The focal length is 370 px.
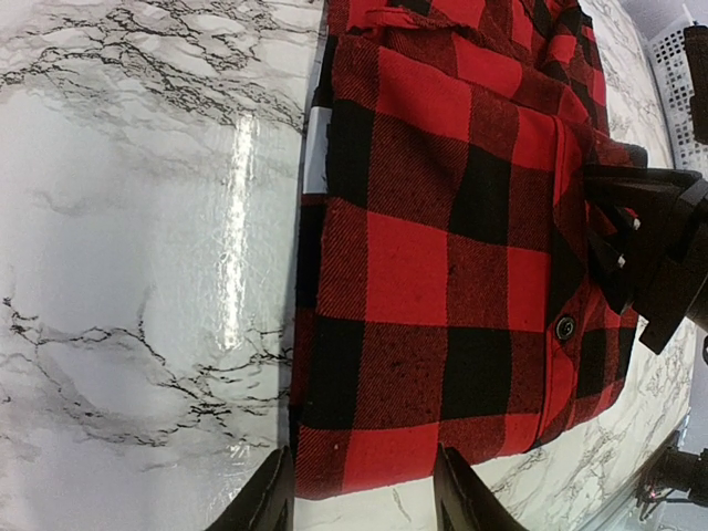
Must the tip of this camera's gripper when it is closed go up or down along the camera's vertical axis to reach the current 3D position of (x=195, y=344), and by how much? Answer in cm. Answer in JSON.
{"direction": "up", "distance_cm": 2.8}

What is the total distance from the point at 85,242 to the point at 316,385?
9.4 centimetres

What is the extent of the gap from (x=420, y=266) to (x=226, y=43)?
0.396 feet

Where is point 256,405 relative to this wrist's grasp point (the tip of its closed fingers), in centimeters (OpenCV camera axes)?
(-4.1, -0.3, 3.9)

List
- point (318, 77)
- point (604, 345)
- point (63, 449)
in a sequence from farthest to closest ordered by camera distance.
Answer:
point (604, 345)
point (318, 77)
point (63, 449)

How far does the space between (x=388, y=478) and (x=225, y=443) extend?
6.6 cm

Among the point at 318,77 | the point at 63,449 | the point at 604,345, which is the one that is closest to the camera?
the point at 63,449

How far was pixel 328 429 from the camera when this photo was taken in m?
0.12

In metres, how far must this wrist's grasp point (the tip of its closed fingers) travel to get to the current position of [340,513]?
0.08

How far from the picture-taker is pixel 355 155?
0.425 ft

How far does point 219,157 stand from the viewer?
12.7cm

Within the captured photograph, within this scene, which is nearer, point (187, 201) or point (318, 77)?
point (187, 201)

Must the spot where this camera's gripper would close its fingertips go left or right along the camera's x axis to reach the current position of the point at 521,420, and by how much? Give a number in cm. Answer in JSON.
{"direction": "right", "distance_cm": 7.6}

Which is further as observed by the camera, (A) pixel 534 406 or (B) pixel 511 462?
(B) pixel 511 462

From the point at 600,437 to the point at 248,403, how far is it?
1.026 feet

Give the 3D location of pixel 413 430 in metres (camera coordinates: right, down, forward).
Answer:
(0.020, 0.061, 0.134)

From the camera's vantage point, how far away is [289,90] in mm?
140

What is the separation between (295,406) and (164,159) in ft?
0.34

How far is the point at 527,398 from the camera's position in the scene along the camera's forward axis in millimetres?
158

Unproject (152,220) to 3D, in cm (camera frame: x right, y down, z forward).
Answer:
(-7.2, -1.8, 11.5)

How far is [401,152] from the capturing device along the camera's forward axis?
0.448 ft

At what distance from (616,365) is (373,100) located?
0.775 feet

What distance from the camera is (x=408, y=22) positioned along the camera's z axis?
0.12 m

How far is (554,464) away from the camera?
0.23 meters

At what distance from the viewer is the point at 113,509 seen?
101 mm

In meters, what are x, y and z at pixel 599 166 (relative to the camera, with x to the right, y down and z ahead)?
(0.125, -0.056, 0.163)
